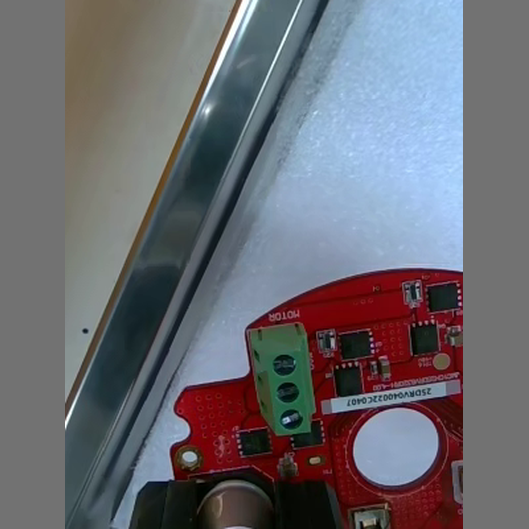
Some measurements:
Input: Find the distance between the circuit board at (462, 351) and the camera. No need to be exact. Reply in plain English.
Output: Close to 139 millimetres.
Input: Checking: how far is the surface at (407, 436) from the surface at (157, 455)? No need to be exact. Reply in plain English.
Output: Somewhere around 72 millimetres.
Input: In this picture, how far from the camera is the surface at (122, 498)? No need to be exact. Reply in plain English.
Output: It's roughly 156 millimetres from the lens.
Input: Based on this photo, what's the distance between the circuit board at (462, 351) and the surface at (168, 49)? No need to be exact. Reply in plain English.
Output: Somewhere around 111 millimetres.
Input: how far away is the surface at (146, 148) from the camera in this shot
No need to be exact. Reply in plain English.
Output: Approximately 139 millimetres.
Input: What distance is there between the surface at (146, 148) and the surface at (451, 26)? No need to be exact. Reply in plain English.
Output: Best guess: 86 millimetres.
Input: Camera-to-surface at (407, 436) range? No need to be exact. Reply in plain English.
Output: Roughly 141 millimetres.
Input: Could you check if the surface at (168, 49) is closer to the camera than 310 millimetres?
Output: Yes.
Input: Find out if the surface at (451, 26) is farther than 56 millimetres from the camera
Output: Yes.
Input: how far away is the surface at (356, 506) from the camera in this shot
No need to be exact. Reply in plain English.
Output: About 142 millimetres from the camera.
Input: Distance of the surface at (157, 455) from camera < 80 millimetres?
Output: No.
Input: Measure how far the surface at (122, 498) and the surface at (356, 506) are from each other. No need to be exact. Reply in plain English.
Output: I get 69 millimetres.
